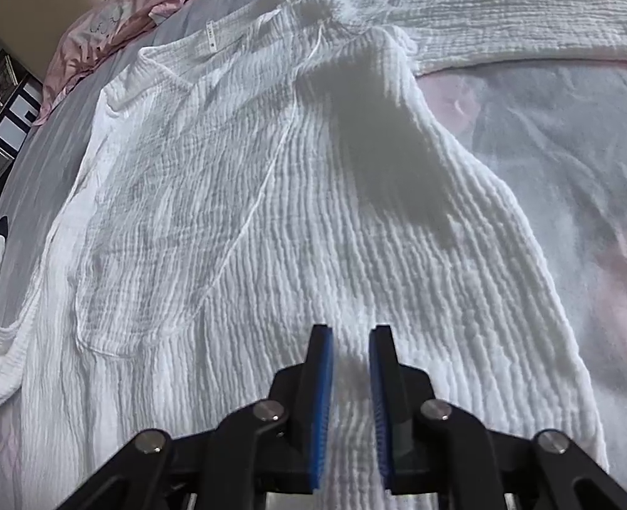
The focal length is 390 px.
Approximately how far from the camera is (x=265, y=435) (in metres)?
0.077

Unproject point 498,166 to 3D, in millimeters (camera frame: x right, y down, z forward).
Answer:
(100, -48, 188)

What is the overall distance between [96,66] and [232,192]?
0.838m

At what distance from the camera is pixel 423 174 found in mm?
203

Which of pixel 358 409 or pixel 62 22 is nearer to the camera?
pixel 358 409

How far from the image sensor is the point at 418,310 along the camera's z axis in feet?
0.577

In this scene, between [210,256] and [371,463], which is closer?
[371,463]

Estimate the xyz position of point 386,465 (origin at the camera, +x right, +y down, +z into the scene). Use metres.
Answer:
(0.015, 0.045, 0.072)

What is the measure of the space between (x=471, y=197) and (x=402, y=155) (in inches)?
2.15

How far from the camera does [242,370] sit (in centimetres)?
21.5

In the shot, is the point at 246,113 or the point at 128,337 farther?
the point at 246,113

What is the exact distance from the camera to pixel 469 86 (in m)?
0.222

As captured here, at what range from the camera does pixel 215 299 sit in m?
0.248

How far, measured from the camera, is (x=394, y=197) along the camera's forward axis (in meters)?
0.212

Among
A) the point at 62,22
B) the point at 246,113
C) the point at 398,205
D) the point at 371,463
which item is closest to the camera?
the point at 371,463

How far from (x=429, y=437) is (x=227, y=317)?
0.181 meters

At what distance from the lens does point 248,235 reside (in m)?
0.260

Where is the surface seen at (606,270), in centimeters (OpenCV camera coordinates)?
(13.1, 0.9, 13.7)

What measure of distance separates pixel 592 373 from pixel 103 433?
318mm

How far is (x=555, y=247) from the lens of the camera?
15.5cm

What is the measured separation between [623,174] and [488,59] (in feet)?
0.424

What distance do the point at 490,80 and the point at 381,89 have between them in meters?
0.076

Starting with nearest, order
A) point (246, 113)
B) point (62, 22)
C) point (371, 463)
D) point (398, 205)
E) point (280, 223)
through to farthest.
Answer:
1. point (371, 463)
2. point (398, 205)
3. point (280, 223)
4. point (246, 113)
5. point (62, 22)
